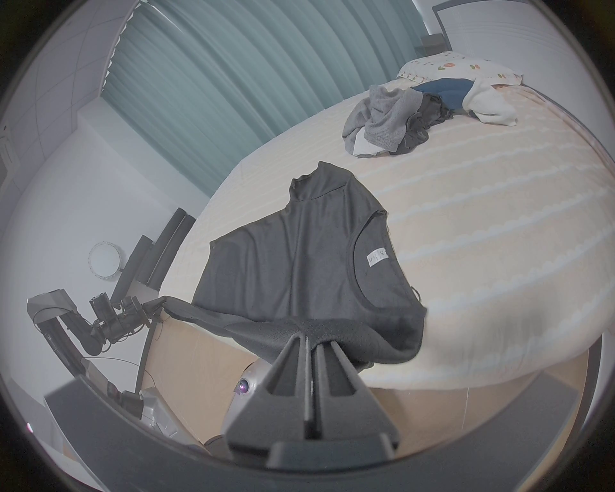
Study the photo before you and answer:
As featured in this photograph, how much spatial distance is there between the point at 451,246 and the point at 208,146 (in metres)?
2.378

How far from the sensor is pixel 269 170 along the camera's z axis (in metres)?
0.750

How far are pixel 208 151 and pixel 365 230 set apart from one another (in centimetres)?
229.9

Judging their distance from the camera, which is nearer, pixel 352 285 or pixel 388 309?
pixel 388 309

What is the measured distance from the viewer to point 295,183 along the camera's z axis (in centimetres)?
46.3

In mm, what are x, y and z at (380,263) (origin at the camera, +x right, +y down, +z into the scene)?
(103, 25, 222)

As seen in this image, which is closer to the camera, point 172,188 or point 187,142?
point 187,142

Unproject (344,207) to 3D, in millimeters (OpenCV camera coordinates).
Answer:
(76, -77, 325)

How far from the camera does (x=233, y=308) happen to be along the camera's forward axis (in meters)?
0.345

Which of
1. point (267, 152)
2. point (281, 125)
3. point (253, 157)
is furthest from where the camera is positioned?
point (281, 125)

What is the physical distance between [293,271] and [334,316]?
0.118 metres

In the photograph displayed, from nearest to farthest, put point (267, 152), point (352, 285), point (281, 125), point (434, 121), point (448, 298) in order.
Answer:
point (448, 298) < point (352, 285) < point (434, 121) < point (267, 152) < point (281, 125)

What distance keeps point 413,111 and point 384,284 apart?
1.348 ft

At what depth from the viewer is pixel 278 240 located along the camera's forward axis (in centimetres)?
39.1

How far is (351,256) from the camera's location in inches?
10.19

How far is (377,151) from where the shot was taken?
1.141ft

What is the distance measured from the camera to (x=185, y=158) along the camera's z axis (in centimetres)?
180.7

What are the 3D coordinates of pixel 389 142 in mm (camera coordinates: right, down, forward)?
(184, -230, 308)

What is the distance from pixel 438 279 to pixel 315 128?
932mm

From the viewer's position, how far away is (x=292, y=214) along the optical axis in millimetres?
412

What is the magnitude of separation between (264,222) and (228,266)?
16.4cm

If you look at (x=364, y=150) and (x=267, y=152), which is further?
(x=267, y=152)

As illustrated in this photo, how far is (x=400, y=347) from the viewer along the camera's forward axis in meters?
0.145
